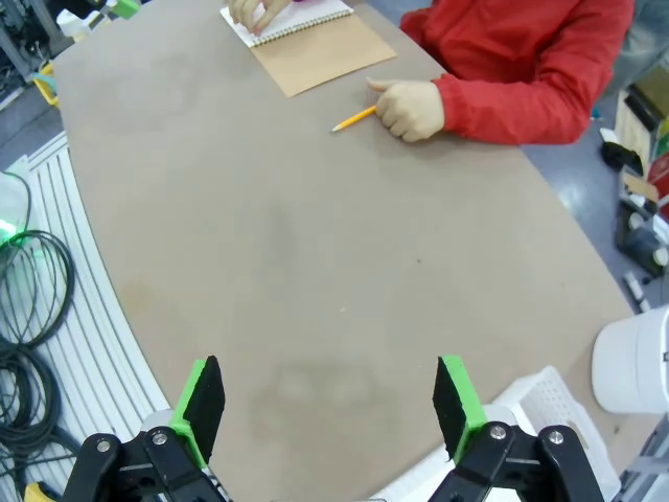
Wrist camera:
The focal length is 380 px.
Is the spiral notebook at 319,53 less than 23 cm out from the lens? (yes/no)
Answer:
no
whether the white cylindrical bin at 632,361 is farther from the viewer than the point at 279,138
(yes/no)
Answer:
no
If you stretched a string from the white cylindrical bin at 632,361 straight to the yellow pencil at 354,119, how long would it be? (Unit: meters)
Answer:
Just about 0.489 m.
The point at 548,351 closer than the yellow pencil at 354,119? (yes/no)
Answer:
yes
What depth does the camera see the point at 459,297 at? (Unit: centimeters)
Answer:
45.1 cm.
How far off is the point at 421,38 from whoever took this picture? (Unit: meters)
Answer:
0.636 m, roughly.
